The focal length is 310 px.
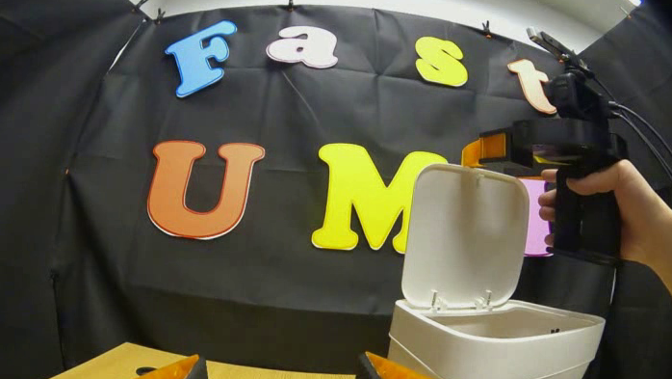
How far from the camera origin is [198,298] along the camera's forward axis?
2.033 ft

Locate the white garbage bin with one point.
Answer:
(494, 353)

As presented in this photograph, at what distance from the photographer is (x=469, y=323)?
345 millimetres

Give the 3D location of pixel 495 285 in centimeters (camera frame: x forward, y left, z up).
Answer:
(37.7, -23.3, -14.2)

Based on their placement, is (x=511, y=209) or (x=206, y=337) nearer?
(x=511, y=209)

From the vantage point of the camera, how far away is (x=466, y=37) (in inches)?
41.02

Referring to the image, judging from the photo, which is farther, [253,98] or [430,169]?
[253,98]

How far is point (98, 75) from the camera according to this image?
0.685 m

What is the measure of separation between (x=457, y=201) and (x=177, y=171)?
687 millimetres

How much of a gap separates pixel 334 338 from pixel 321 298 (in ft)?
0.385

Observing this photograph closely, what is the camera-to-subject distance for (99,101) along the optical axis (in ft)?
2.270

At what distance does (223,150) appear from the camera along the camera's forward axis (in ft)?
2.591

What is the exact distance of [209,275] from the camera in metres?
0.653

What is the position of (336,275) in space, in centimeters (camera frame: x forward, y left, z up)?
(73.1, -0.5, -23.8)

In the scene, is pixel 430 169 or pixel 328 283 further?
pixel 328 283

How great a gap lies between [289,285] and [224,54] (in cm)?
83.5

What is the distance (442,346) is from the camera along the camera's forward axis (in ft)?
0.679

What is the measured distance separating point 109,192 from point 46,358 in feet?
1.825
